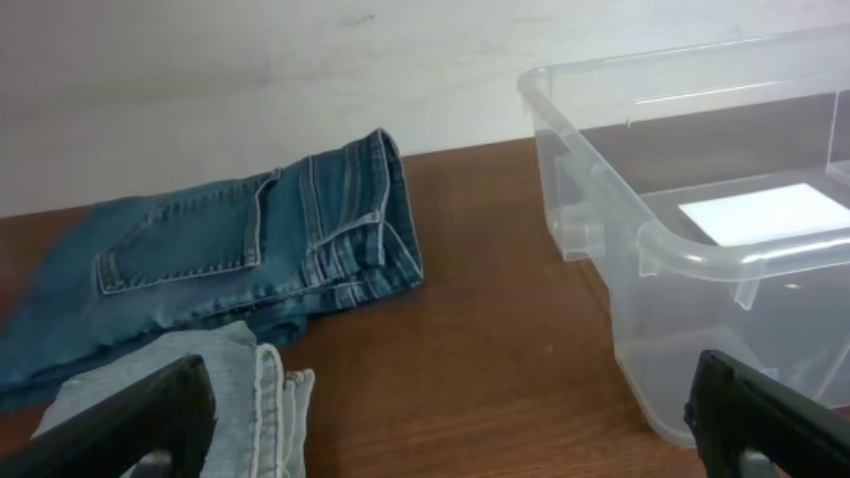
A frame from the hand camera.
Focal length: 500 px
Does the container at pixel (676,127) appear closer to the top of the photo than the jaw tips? Yes.
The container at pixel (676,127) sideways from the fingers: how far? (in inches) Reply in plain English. Lining my fingers up with the container at pixel (676,127) takes a sideways move of 7.7 inches right.
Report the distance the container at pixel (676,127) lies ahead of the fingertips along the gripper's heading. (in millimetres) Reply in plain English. The container at pixel (676,127) lies ahead of the gripper tips, along the gripper axis, by 355 millimetres.
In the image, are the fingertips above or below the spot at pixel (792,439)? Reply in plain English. The fingertips appear above the spot at pixel (792,439) in the image.
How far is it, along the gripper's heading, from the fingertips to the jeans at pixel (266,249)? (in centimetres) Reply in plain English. The remaining forward travel before the fingers are even with the jeans at pixel (266,249) is 28.0 centimetres.
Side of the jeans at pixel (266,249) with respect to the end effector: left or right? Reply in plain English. To grasp the jeans at pixel (266,249), the jaws have to slide left.
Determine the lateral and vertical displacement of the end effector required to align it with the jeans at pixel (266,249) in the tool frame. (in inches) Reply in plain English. To line the gripper up with the jeans at pixel (266,249) in its own frame, it should move 6.2 inches left and 5.6 inches down.
